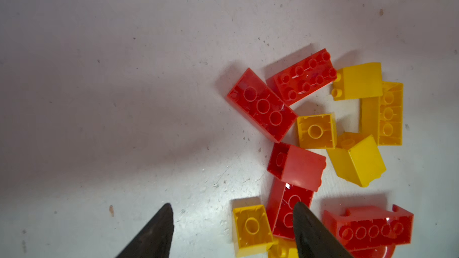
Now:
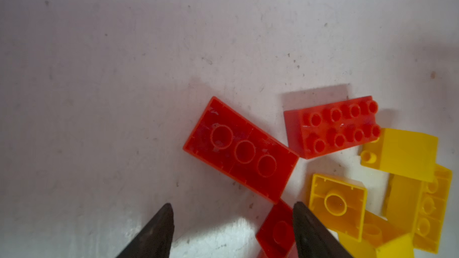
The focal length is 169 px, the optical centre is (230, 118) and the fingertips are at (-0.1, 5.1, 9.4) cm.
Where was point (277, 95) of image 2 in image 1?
[259, 69]
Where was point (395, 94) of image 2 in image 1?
[350, 38]
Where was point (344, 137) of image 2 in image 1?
[309, 84]
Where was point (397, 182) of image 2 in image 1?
[364, 104]
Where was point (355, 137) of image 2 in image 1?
[318, 82]
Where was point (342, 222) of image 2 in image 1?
[322, 141]
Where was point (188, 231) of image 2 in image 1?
[223, 175]
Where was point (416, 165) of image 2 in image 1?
[368, 87]
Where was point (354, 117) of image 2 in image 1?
[313, 68]
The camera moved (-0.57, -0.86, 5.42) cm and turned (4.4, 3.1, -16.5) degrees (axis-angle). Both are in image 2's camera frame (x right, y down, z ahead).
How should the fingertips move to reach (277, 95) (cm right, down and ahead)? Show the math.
In image 1: (259, 69)
Lens distortion: small, but non-square pixels can throw off triangulation
Estimated depth: about 12.8 cm
Right of the camera = (x - centre x) * depth / focal length = (277 - 230) * 12.8 / 169 = 3.6 cm
Down from the camera = (y - centre y) * depth / focal length = (95 - 118) * 12.8 / 169 = -1.7 cm
From the fingertips = (right, down, depth) - fingertips = (3.6, -1.7, 12.8) - (-0.1, 5.1, 9.4) = (3.7, -6.8, 3.4) cm
Between the fingers? no
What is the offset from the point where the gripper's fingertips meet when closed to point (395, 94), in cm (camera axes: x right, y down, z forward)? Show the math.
In image 1: (350, 38)
Lens distortion: small
Without the rotation = (350, 38) rotated by (-4.4, -3.1, 16.5) degrees = (349, 89)
Parallax in x = 349 - 395 = -46 px
Pixels from centre = 349 - 230 = 119 px
Depth = (focal length * move right - pixels from centre * move ahead) / parallax = (169 * (-0.57) - 119 * 5.42) / (-46) = (-96.33 - 644.98) / (-46) = -741.31 / (-46) = 16.1 cm
Right of the camera = (x - centre x) * depth / focal length = (395 - 230) * 16.1 / 169 = 15.7 cm
Down from the camera = (y - centre y) * depth / focal length = (94 - 118) * 16.1 / 169 = -2.3 cm
From the fingertips = (right, down, depth) - fingertips = (15.7, -2.3, 16.1) - (-0.1, 5.1, 9.4) = (15.8, -7.4, 6.7) cm
Between the fingers? no
